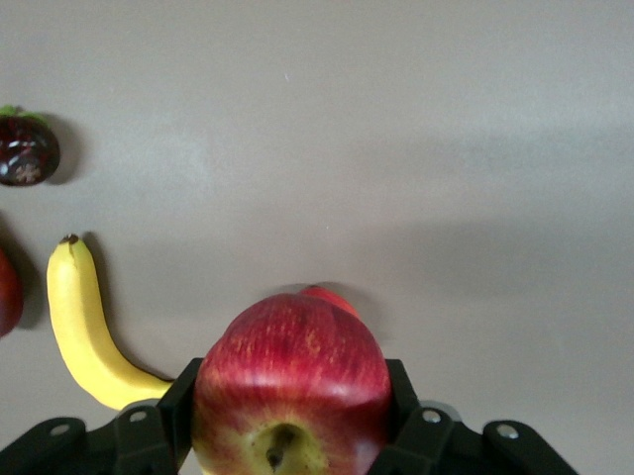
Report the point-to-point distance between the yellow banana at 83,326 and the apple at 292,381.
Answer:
The direct distance between the yellow banana at 83,326 and the apple at 292,381 works out to 0.321 m.
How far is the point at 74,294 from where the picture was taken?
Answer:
The point at 74,294 is at a depth of 0.345 m.
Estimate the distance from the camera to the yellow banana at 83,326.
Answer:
The yellow banana at 83,326 has a depth from the camera of 0.352 m.
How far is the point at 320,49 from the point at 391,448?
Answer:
In the real scene, the point at 320,49 and the point at 391,448 are separated by 0.315 m, point to point.
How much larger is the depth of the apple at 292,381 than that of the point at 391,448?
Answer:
The apple at 292,381 sits deeper in the scene than the point at 391,448, by 0.023 m.
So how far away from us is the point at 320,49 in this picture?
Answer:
From where the picture was taken, the point at 320,49 is about 0.323 m away.
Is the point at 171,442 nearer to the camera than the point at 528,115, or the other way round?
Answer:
Looking at the point at 528,115 and the point at 171,442, the camera sits closer to the point at 171,442.
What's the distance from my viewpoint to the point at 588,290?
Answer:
The distance from the camera to the point at 588,290 is 0.361 m.
